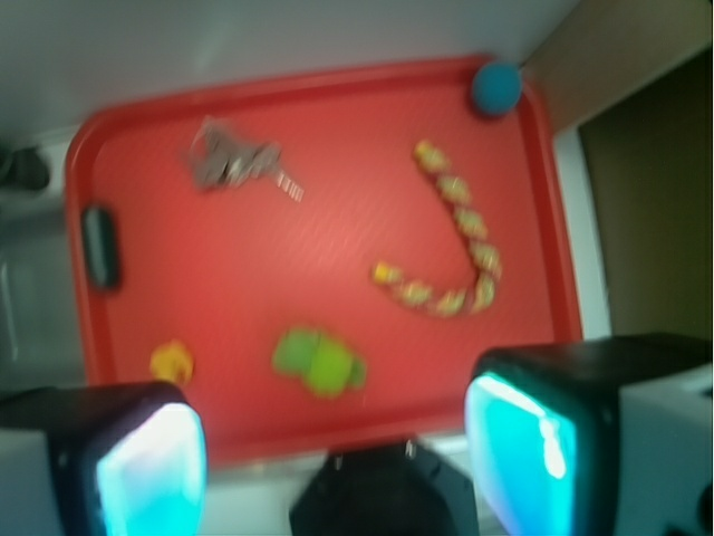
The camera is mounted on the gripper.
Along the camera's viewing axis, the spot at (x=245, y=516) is 29.6 cm out.
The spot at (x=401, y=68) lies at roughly 28.1 cm from the camera.
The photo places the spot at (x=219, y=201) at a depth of 29.1 cm.
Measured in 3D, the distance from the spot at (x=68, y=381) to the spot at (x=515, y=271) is 38.5 cm.
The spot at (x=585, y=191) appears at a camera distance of 30.9 cm.
